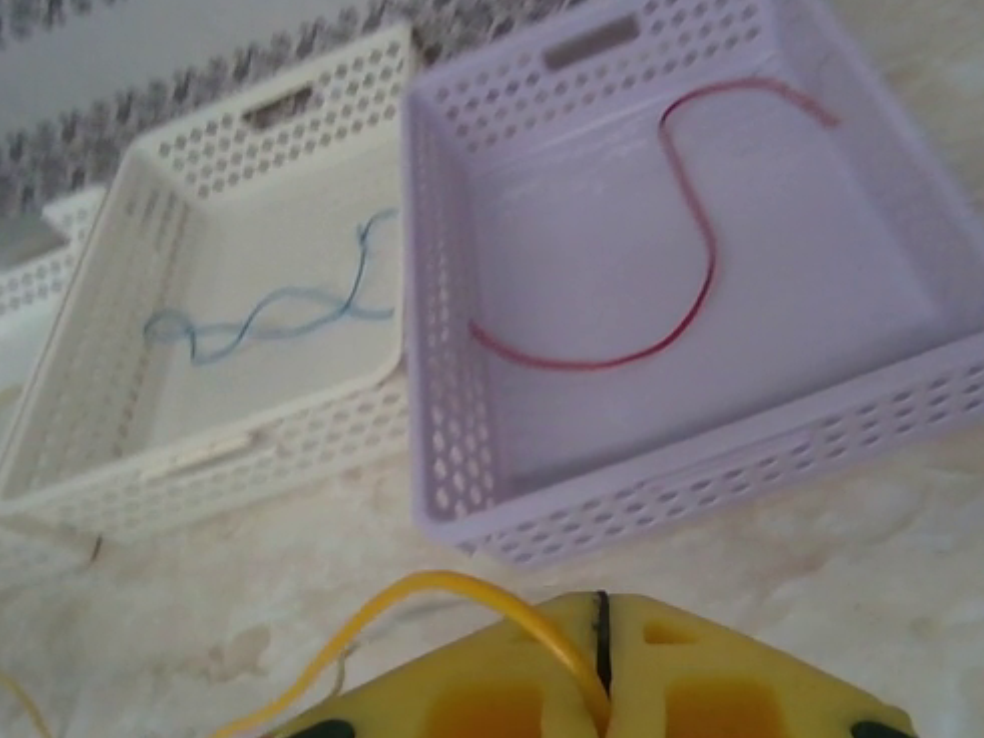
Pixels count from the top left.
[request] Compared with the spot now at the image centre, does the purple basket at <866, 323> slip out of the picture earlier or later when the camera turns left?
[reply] earlier
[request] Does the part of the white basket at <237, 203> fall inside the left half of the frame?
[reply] yes
